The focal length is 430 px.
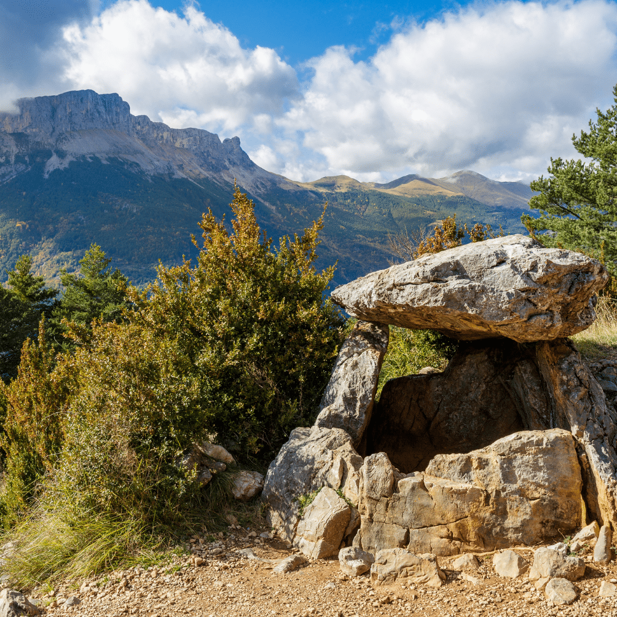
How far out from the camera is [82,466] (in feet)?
17.6

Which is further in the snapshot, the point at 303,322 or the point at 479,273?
the point at 303,322

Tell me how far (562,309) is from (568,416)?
140 centimetres

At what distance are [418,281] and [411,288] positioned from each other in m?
0.15

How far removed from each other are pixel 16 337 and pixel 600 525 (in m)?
30.3

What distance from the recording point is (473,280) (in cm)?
583

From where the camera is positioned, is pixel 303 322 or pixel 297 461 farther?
pixel 303 322

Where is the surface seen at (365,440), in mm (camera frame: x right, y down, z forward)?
(1021, 2350, 7661)

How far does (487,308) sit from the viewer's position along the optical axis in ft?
18.6

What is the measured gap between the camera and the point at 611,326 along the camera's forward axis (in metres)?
9.95

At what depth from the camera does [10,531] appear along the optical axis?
631 centimetres

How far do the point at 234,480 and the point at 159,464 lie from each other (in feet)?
3.96

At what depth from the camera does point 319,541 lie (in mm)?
5128

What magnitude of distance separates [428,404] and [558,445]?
117 inches

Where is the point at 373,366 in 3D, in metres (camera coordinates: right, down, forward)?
(1.06, 0.94, 6.96)

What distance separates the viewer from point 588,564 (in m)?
4.52

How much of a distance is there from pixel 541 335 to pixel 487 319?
2.48ft

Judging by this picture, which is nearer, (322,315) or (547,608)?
(547,608)

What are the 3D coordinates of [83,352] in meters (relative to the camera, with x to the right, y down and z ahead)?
(-3.49, 0.68, 6.59)

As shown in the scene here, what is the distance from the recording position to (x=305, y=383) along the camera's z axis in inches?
302

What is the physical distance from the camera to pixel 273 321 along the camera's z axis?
744 centimetres

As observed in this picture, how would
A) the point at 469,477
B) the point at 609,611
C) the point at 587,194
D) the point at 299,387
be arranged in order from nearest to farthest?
the point at 609,611
the point at 469,477
the point at 299,387
the point at 587,194

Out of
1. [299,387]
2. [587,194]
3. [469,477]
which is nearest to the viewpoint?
[469,477]
